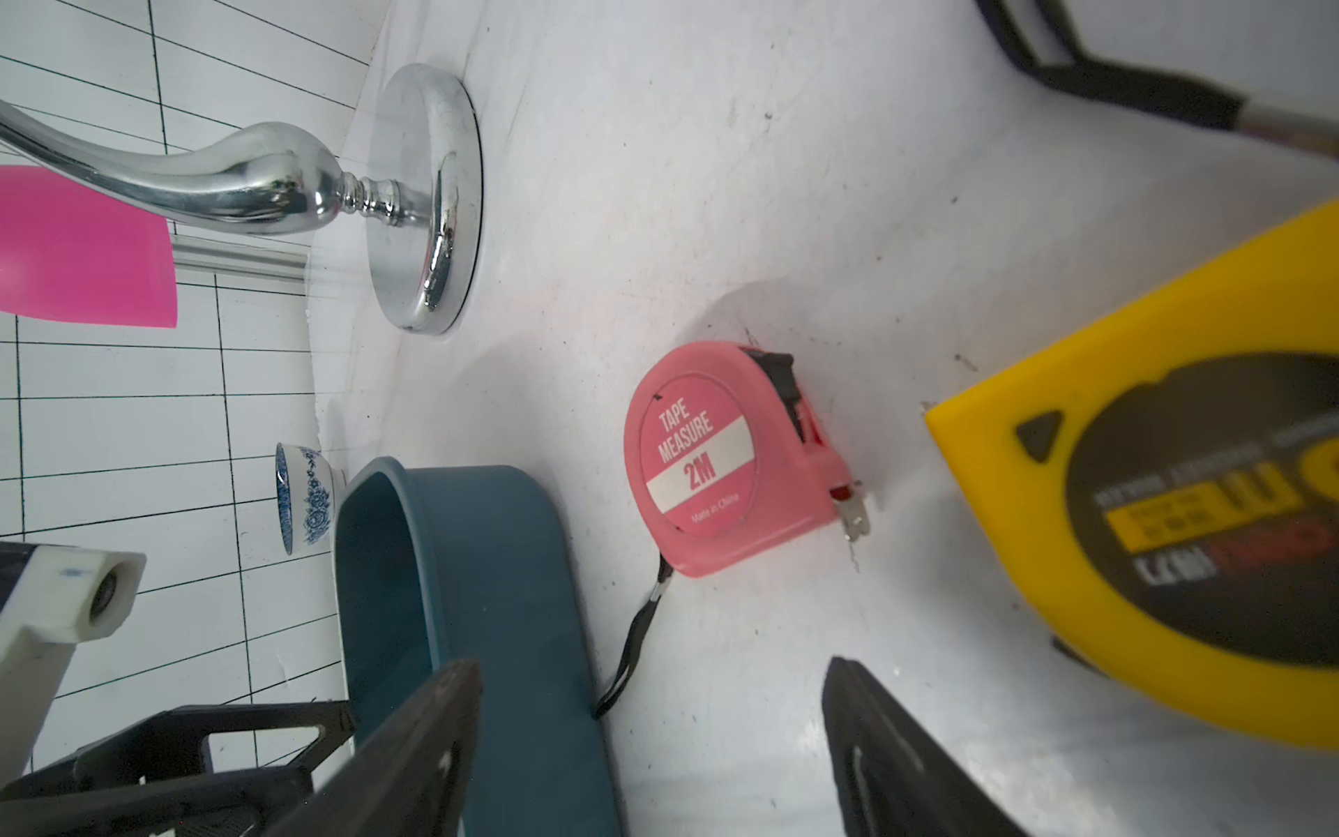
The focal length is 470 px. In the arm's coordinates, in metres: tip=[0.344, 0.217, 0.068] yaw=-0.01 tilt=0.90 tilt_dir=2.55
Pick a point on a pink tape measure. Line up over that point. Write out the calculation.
Pink tape measure: pixel (736, 472)
Where the gripper would land: (793, 610)
Offset right in the image ≈ -0.003 m
Offset up in the image ≈ 0.037 m
Image right, in the arm's axes = (cos(yaw), sin(yaw)) = (cos(-0.01), sin(-0.01)) = (1.000, -0.010)
Image up, in the arm's axes = (-sin(yaw), cos(yaw)) = (0.010, 1.000)
Move = offset right × image right + offset up × image up = -0.003 × (1.000, -0.010) + 0.037 × (0.010, 1.000) = (-0.003, 0.037) m
Goal = tip + move = (0.344, 0.217) + (-0.003, 0.037) = (0.341, 0.254) m
Distance to move = √((-0.003)² + 0.037²) = 0.037 m
Lined up already (within 0.02 m)? 0.037 ≥ 0.02, so no
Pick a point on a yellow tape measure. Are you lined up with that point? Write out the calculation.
Yellow tape measure: pixel (1141, 457)
Where the gripper would land: (793, 610)
Offset right in the image ≈ 0.068 m
Offset up in the image ≈ 0.047 m
Image right, in the arm's axes = (cos(yaw), sin(yaw)) = (cos(-0.01), sin(-0.01)) = (1.000, -0.010)
Image up, in the arm's axes = (-sin(yaw), cos(yaw)) = (0.010, 1.000)
Move = offset right × image right + offset up × image up = 0.068 × (1.000, -0.010) + 0.047 × (0.010, 1.000) = (0.068, 0.046) m
Goal = tip + move = (0.344, 0.217) + (0.068, 0.046) = (0.412, 0.263) m
Distance to move = √(0.068² + 0.046²) = 0.082 m
Lined up (within 0.02 m)? 0.082 ≥ 0.02, so no
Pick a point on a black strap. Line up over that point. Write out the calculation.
Black strap: pixel (644, 617)
Where the gripper would land: (793, 610)
Offset right in the image ≈ -0.059 m
Offset up in the image ≈ -0.020 m
Image right, in the arm's axes = (cos(yaw), sin(yaw)) = (cos(-0.01), sin(-0.01)) = (1.000, -0.010)
Image up, in the arm's axes = (-sin(yaw), cos(yaw)) = (0.010, 1.000)
Move = offset right × image right + offset up × image up = -0.059 × (1.000, -0.010) + (-0.020) × (0.010, 1.000) = (-0.059, -0.019) m
Goal = tip + move = (0.344, 0.217) + (-0.059, -0.019) = (0.285, 0.198) m
Distance to move = √((-0.059)² + (-0.019)²) = 0.062 m
Lined up already (within 0.02 m)? 0.062 ≥ 0.02, so no
